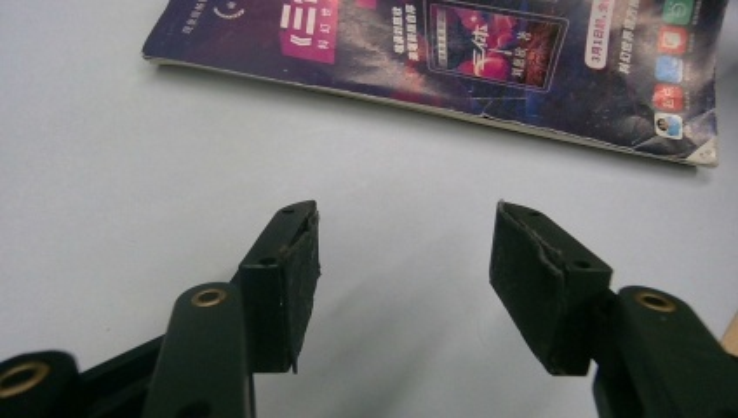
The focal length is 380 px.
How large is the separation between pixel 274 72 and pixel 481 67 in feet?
0.32

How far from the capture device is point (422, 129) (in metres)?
0.17

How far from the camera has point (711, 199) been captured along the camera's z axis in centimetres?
16.4

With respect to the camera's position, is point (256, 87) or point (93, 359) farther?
point (256, 87)

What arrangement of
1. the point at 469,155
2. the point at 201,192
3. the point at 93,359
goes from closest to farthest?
the point at 93,359 → the point at 201,192 → the point at 469,155

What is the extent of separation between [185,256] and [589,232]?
148 mm

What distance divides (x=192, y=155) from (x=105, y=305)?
0.06 m

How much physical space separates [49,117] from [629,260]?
233 mm

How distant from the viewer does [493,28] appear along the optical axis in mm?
184

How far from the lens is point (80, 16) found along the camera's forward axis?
0.19 metres

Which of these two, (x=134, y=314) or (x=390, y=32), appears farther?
(x=390, y=32)

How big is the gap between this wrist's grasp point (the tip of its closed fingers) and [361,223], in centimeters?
2.7

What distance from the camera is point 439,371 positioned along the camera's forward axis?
111 millimetres

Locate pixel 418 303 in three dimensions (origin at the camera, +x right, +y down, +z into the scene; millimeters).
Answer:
(16, 30, 122)

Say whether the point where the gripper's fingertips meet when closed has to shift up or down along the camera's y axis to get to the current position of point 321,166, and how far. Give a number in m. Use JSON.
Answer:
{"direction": "up", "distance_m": 0.025}

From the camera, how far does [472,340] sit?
11.7cm

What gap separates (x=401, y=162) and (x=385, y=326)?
6.9cm

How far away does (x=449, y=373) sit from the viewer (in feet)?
0.36

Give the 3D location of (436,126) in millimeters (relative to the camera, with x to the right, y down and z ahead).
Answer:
(30, -38, 172)

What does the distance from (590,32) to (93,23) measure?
0.809ft

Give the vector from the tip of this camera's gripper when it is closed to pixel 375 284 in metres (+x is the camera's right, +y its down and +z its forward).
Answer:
(-0.008, 0.017, 0.011)

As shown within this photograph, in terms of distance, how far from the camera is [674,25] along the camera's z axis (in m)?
0.18

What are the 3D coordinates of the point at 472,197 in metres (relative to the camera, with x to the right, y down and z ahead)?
(0.041, -0.005, 0.150)

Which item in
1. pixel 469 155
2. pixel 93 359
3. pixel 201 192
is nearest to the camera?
pixel 93 359

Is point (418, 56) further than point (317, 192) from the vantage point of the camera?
Yes

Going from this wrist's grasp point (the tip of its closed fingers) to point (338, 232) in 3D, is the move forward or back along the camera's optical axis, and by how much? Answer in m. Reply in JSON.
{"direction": "forward", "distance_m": 0.021}

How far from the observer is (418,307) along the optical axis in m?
0.12
